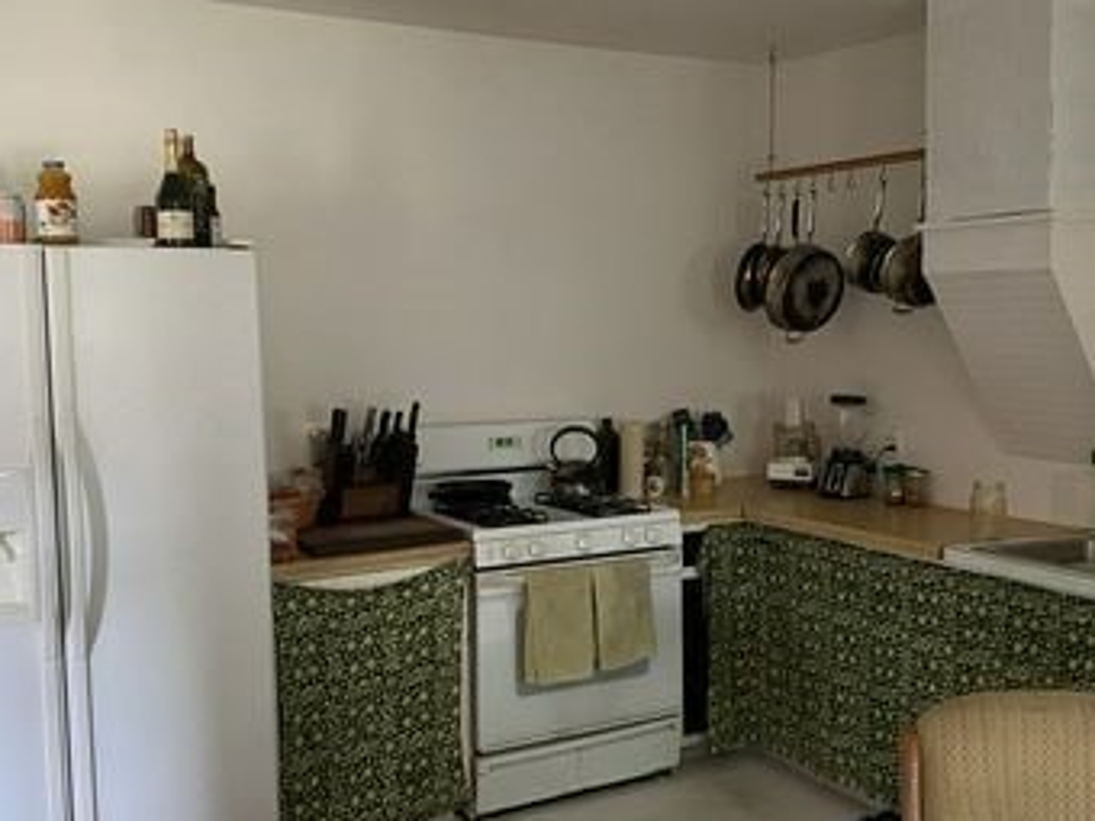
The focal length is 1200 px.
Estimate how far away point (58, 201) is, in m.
2.812
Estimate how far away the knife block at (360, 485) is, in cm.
363.7
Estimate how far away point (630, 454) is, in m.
4.129
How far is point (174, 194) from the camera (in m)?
2.965
